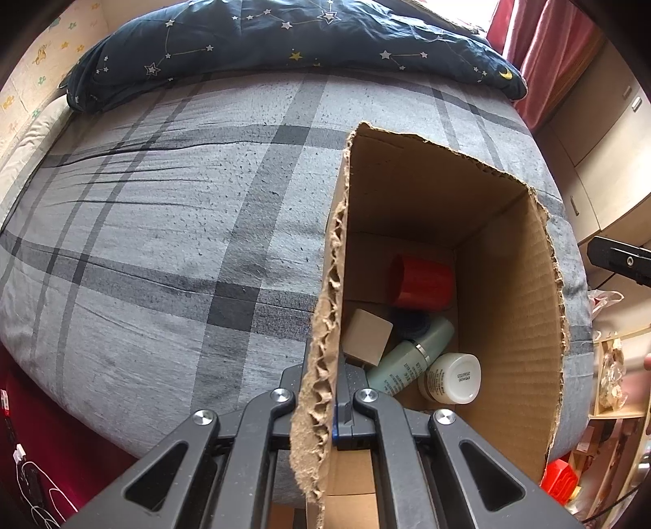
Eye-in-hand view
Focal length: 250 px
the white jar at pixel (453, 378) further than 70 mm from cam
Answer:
yes
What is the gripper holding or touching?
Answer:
The wall of an open-topped container
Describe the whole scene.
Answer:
A black gripper is at an open box that has several small items inside, including a red cylindrical object, a tan block, a pale green bottle and a white-lidded jar. Behind it is a bed with grey plaid bedding and a dark blue, star-patterned fabric at the far end. Pale cabinets and a pink curtain are on the right, and white cables lie at the lower left.
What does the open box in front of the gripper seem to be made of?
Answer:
Corrugated cardboard
